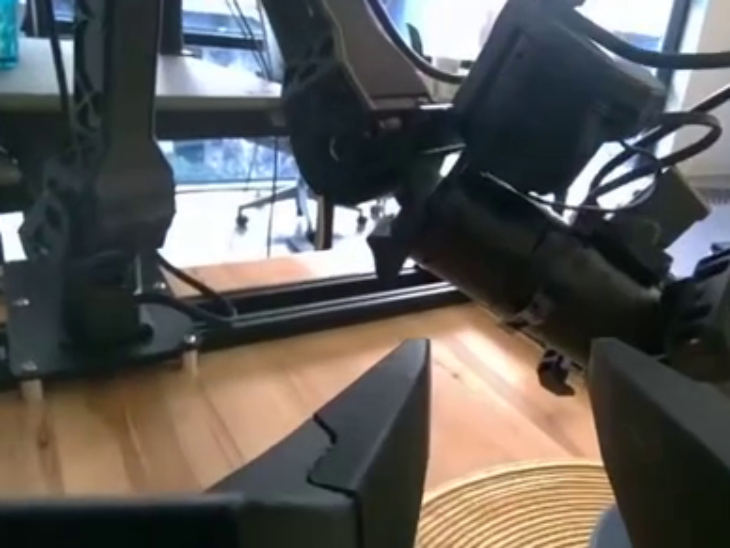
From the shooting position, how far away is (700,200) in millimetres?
293

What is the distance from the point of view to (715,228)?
3.479 m

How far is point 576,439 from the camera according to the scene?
0.454 m

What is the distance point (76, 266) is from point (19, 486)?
15.5 cm

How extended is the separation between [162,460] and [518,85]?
0.327m

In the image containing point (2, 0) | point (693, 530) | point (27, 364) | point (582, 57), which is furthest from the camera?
point (2, 0)

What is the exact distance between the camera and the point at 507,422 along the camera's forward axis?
0.471m

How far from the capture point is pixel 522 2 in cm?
23.4

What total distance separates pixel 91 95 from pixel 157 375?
0.211m

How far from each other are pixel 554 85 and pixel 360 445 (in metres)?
0.196

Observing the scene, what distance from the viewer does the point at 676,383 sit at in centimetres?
8.0

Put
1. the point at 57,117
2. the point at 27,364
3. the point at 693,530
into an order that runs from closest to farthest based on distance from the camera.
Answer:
the point at 693,530, the point at 27,364, the point at 57,117

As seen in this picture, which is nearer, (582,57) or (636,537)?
(636,537)

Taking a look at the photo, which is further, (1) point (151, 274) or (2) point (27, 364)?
(1) point (151, 274)

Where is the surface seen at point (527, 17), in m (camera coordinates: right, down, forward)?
(0.063, -0.100, 0.228)

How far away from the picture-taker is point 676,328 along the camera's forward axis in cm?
22.9

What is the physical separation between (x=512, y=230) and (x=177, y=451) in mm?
282

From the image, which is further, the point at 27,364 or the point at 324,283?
the point at 324,283

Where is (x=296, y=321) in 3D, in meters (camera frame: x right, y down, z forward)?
(-0.059, 0.042, 0.572)

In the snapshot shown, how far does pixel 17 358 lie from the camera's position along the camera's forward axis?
1.551 feet

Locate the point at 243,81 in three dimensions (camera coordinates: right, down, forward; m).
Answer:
(-0.194, -0.316, 1.037)

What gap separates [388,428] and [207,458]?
1.243 feet

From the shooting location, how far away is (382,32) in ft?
0.984
